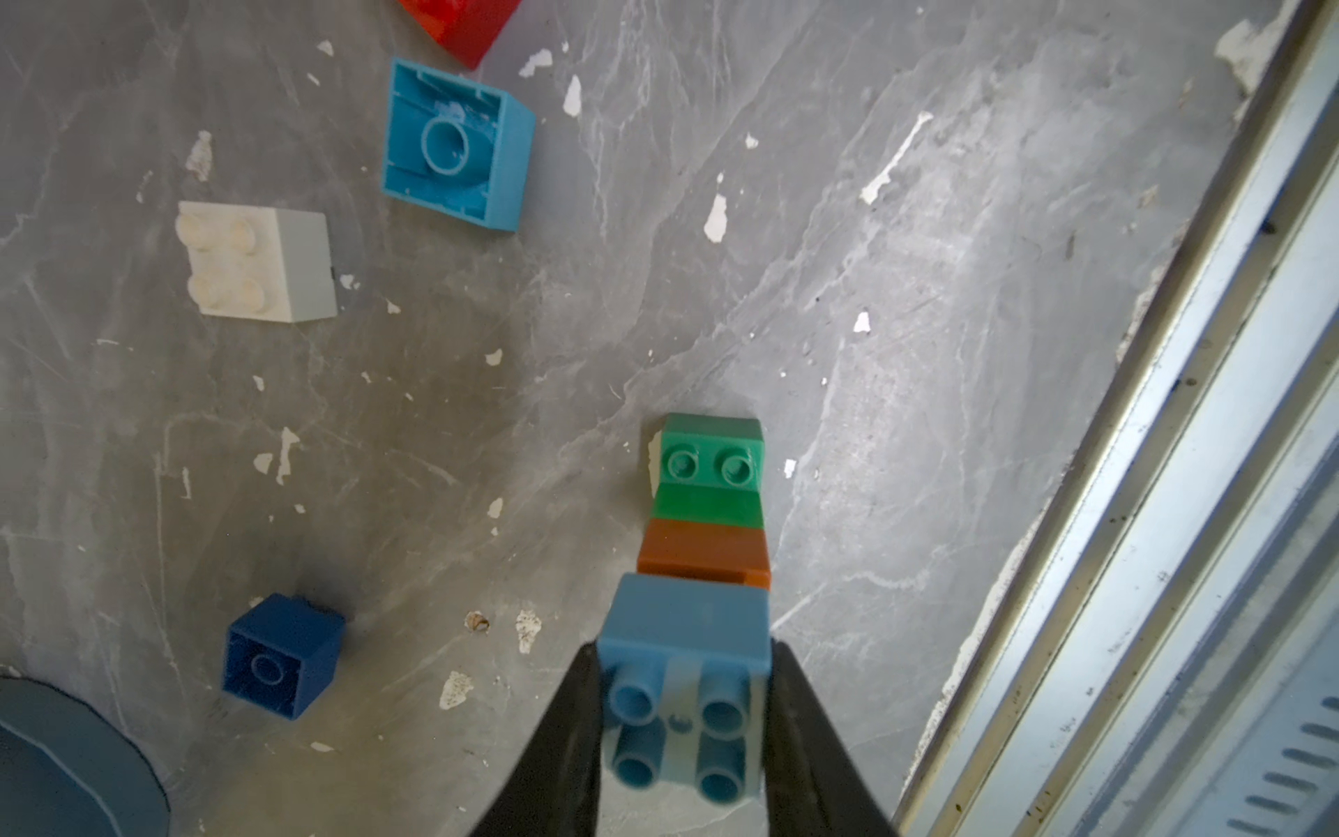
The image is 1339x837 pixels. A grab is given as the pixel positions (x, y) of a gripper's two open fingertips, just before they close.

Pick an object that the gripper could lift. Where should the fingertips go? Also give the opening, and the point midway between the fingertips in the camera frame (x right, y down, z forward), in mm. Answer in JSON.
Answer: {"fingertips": [[318, 720], [329, 564]], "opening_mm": 78, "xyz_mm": [-146, 94, 194]}

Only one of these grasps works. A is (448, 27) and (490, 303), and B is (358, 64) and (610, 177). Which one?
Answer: B

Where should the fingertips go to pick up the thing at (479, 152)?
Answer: [[371, 89], [566, 255]]

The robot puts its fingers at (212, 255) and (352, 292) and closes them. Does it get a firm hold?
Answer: Yes

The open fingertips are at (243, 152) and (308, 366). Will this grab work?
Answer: Yes

